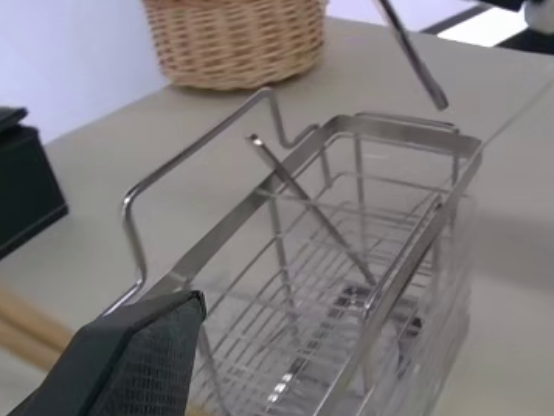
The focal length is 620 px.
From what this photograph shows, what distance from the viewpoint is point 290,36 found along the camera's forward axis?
0.694 meters

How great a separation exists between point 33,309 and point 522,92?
577 millimetres

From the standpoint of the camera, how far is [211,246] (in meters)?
0.240

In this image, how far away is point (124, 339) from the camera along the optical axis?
0.252ft

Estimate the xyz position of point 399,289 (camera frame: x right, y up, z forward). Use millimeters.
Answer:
(43, -29, 210)

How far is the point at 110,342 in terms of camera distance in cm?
7.6

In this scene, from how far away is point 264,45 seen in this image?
681mm

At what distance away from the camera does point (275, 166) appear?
0.884ft

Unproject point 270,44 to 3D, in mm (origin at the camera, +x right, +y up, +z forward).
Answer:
(-5, 173, 682)

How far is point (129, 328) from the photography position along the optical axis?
7.9cm

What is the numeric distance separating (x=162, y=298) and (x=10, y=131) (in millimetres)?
468

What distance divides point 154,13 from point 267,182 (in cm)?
49.7

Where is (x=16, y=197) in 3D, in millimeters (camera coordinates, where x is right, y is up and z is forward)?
(-203, 6, 515)

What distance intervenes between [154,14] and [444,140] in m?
0.506

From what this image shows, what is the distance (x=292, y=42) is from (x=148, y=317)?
2.102 ft

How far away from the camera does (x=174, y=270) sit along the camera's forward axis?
0.229 meters

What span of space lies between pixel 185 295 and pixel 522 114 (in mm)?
564

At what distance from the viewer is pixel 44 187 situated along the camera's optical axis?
0.531 metres
